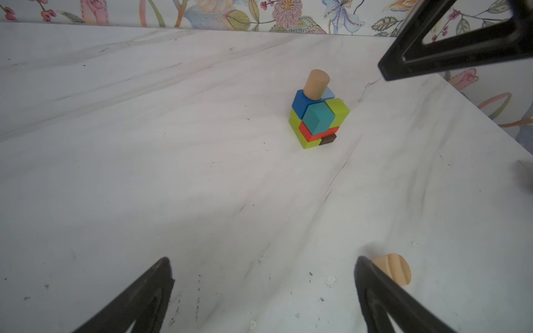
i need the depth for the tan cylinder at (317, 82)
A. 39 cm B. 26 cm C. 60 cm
B
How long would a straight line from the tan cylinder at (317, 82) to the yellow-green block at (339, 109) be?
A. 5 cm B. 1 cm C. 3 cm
A
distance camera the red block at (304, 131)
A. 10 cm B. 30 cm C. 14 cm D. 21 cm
B
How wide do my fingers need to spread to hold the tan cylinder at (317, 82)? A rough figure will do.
3 cm
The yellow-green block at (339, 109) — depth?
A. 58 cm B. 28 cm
B
